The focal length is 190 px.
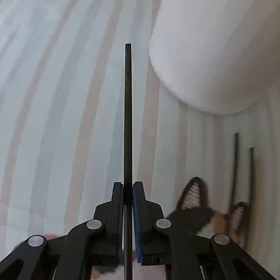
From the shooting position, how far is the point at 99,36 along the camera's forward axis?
0.261 m

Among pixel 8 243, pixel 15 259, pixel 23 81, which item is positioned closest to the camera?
pixel 15 259

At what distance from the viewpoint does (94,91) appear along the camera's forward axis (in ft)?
0.779

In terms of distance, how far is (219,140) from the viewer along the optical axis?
0.785ft

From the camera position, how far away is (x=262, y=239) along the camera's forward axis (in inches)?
8.50

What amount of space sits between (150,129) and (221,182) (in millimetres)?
116

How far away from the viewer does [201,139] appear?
0.236m

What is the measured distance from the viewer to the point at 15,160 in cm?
20.0

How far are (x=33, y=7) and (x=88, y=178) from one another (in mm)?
357

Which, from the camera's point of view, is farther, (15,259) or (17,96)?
(17,96)

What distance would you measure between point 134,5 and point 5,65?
0.828 ft

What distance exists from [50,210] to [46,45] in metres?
0.242

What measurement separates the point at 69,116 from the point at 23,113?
0.070 metres

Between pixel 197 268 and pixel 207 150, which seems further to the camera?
pixel 207 150

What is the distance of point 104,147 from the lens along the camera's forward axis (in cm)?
21.7

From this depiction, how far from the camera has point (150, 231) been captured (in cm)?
7.5

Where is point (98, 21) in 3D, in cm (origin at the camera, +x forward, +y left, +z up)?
(26.9, 6.6, 20.1)

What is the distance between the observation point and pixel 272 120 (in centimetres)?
26.4

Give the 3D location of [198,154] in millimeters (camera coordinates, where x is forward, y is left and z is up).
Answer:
(230, -74, -18)

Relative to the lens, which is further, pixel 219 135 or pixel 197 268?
pixel 219 135

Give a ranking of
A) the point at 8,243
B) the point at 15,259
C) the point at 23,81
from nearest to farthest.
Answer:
the point at 15,259, the point at 8,243, the point at 23,81

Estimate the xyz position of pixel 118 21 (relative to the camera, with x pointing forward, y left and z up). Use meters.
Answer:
(0.272, 0.032, 0.200)

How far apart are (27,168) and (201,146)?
0.220 m
